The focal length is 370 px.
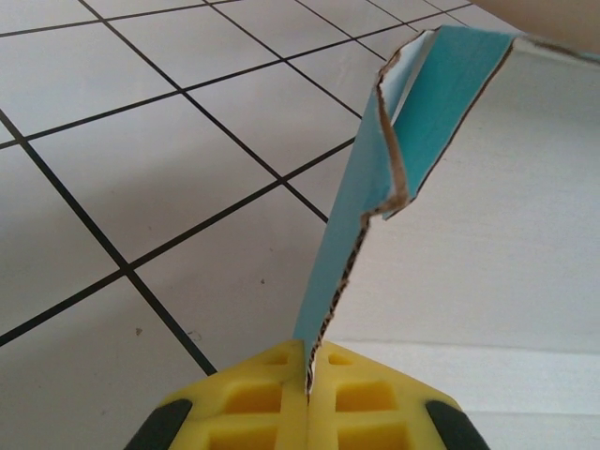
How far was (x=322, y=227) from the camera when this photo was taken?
0.681ft

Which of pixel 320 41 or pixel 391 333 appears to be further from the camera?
pixel 320 41

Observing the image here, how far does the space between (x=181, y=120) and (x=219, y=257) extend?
104 millimetres

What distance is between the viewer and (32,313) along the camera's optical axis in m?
0.145

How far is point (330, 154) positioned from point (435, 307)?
130mm

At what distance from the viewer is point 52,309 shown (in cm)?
14.8

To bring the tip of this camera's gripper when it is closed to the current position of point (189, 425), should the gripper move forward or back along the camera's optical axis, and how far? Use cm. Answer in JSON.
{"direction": "back", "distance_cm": 3.6}

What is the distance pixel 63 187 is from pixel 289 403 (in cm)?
17.4

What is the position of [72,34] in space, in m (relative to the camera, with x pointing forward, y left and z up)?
(0.262, 0.161, 0.138)

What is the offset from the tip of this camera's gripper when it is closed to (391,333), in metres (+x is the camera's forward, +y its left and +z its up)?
(0.067, -0.039, -0.012)

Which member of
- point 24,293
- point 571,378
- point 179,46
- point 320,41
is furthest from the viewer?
point 320,41

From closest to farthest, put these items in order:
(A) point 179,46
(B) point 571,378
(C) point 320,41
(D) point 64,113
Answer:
(B) point 571,378 → (D) point 64,113 → (A) point 179,46 → (C) point 320,41

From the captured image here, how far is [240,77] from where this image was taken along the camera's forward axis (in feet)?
0.915

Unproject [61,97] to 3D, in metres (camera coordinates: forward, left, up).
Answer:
(0.221, 0.143, 0.078)

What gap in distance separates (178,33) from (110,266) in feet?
0.715

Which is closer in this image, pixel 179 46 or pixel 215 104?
pixel 215 104

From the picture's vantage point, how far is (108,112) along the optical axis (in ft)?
0.733

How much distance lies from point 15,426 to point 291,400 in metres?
0.116

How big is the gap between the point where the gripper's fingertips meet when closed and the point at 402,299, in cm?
7.0

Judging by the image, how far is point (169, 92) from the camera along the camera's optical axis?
24.8cm

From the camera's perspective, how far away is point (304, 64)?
1.026 ft

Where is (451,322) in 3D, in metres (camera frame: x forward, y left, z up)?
(0.160, -0.067, -0.042)

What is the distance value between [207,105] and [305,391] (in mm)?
223

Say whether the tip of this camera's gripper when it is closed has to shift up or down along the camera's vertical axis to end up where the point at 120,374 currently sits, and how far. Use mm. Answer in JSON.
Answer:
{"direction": "down", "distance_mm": 22}

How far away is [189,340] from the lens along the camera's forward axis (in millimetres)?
154

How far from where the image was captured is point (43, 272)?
6.14 inches

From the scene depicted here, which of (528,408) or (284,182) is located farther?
(284,182)
